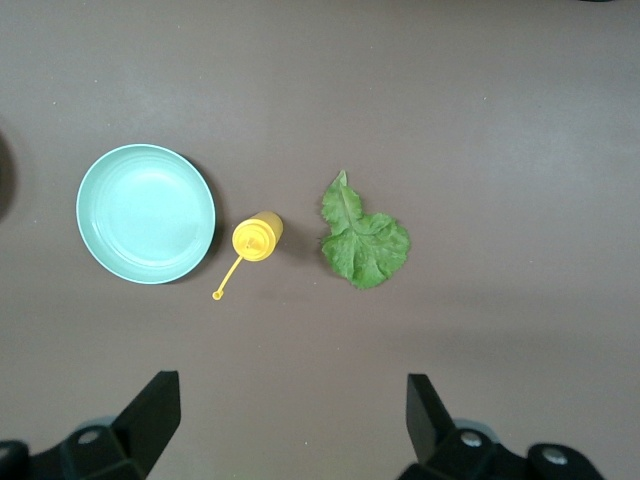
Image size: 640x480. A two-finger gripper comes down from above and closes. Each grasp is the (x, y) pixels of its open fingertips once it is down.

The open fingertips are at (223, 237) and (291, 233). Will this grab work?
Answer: Yes

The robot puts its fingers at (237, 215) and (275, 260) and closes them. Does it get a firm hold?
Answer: Yes

